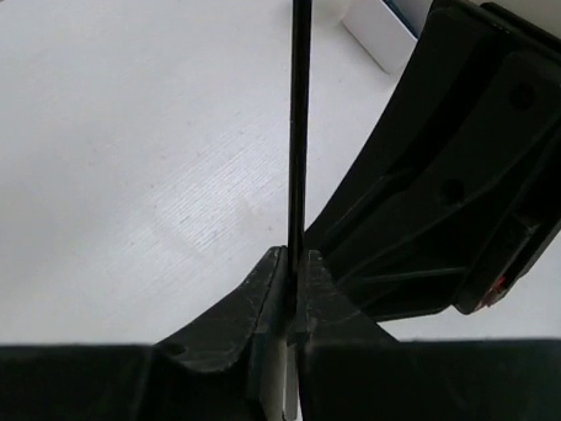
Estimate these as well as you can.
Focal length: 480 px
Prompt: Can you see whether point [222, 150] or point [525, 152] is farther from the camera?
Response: point [222, 150]

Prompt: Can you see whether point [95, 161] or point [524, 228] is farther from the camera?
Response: point [95, 161]

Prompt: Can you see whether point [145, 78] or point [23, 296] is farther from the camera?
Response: point [145, 78]

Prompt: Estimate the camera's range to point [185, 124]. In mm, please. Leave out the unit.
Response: 484

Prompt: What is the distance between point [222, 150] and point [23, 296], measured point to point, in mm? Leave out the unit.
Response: 216

